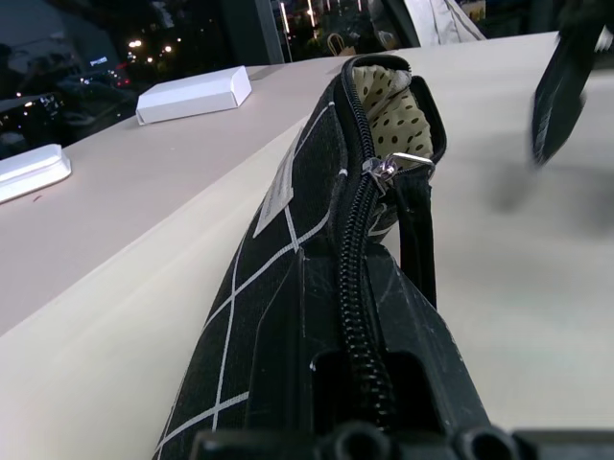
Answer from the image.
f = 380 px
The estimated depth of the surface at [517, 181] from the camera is 23.4cm.
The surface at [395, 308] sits 6.7cm from the camera.
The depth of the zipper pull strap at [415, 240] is 10.0cm.
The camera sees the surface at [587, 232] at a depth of 18.7cm.
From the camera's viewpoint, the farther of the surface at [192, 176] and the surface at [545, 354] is the surface at [192, 176].
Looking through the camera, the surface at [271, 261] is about 12.5cm away.
